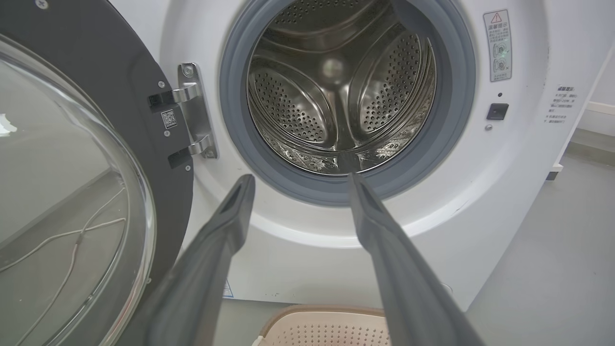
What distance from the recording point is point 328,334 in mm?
450

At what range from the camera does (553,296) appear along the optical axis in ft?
1.828

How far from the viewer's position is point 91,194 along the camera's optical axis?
0.747 ft

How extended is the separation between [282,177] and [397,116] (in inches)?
18.74

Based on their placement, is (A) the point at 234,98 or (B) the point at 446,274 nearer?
(A) the point at 234,98

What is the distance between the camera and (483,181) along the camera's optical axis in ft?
1.149

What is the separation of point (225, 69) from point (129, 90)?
0.382 feet

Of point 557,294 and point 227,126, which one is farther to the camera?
point 557,294

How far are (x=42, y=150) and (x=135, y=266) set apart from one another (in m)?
0.129

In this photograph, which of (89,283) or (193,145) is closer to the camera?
(89,283)

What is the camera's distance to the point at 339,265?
46.5cm

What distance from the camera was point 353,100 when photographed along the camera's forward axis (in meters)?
0.696

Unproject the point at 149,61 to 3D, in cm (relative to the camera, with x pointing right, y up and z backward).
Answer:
(-17.0, 11.6, -25.3)

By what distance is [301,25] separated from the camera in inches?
23.62

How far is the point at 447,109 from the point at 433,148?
5.8 centimetres

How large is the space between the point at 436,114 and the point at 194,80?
35.0 cm

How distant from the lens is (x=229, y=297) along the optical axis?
56.8 cm

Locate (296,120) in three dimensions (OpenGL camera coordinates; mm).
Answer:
(-30, 147, -749)

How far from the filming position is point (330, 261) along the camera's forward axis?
460 millimetres

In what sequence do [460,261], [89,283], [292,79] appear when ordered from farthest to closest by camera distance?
[292,79] → [460,261] → [89,283]

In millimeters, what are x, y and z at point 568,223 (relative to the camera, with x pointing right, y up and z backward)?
(902, -194, -767)

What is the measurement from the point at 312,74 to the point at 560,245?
0.919 meters

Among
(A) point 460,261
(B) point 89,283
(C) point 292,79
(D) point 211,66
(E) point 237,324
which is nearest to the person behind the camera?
(B) point 89,283
